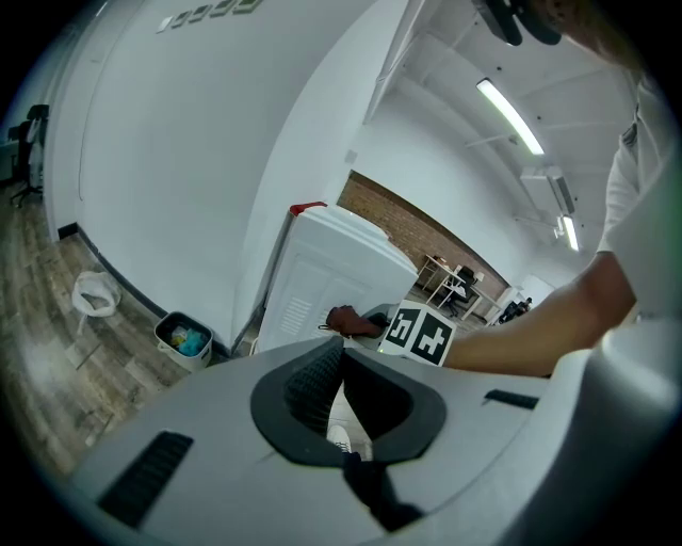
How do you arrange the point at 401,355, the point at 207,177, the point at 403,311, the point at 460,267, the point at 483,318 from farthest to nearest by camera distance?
the point at 483,318
the point at 460,267
the point at 207,177
the point at 403,311
the point at 401,355

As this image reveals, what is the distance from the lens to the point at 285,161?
431mm

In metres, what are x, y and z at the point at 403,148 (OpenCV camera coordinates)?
(1.009, -1.945, 2.181)

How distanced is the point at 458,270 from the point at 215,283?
3672mm

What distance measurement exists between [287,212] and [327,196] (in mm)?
1724

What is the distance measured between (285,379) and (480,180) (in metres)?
3.892

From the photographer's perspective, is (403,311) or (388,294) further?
(388,294)

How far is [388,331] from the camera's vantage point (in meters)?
0.218

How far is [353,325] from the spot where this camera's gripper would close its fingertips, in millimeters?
194

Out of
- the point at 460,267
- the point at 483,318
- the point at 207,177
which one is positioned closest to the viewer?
the point at 207,177

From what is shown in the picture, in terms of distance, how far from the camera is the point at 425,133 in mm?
2050

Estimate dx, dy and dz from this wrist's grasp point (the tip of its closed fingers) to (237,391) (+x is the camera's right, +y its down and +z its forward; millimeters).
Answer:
(-49, -5, -63)

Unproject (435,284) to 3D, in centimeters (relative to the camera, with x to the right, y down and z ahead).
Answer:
(207.3, 35.9, 325.9)

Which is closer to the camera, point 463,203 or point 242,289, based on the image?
point 242,289

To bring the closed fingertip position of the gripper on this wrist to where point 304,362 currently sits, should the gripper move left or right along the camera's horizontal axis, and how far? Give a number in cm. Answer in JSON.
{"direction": "left", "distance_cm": 2.7}

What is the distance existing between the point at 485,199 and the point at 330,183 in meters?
3.031

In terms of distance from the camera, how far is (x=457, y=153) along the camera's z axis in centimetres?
213.4

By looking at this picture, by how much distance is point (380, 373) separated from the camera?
70 mm

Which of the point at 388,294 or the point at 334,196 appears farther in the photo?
the point at 334,196

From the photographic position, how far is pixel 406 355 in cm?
15.9

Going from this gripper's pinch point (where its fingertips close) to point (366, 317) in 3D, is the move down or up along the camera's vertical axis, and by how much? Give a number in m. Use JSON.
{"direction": "down", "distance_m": 0.048}

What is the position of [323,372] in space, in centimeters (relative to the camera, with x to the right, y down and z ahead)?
(-1.0, 6.0, 8.3)

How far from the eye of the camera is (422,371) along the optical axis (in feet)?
0.223

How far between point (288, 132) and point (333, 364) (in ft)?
1.673

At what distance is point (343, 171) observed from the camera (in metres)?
2.297

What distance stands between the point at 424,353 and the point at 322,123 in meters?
0.800

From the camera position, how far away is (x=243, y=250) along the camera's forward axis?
17.48 inches
